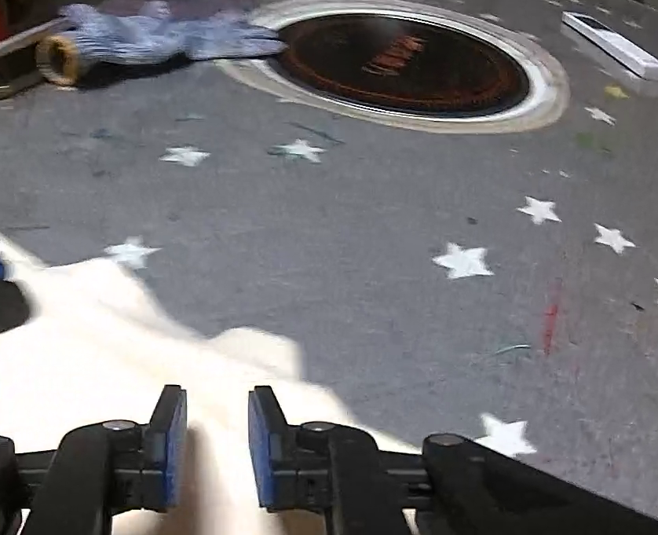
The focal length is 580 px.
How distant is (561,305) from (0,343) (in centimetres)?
24.3

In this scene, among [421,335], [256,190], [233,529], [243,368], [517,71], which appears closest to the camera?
[233,529]

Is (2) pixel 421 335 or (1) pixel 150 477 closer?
(1) pixel 150 477

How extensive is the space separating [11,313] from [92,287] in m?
0.04

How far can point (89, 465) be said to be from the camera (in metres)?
0.08

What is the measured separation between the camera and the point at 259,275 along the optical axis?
257 mm

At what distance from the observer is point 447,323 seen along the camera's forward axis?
24.6cm

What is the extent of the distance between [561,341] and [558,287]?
3.6 centimetres

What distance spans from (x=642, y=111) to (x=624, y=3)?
0.50 m

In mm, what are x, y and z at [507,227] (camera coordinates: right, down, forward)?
(96, -21, 301)

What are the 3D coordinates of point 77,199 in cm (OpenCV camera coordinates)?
(-13.2, -3.6, 28.6)

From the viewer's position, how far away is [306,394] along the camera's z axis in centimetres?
19.6

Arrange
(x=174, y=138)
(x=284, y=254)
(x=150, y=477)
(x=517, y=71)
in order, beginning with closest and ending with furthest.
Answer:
1. (x=150, y=477)
2. (x=284, y=254)
3. (x=174, y=138)
4. (x=517, y=71)

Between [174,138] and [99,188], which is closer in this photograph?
[99,188]

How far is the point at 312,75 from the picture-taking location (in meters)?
0.43

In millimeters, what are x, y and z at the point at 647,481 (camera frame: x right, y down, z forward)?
(127, 81, 192)

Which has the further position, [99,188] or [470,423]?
[99,188]

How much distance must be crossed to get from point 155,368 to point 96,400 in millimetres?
23

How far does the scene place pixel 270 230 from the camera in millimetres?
281

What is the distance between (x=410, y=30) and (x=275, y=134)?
0.27 meters

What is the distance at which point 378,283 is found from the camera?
26.0 cm

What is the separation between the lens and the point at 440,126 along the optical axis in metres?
0.39

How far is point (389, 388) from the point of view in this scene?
0.22m
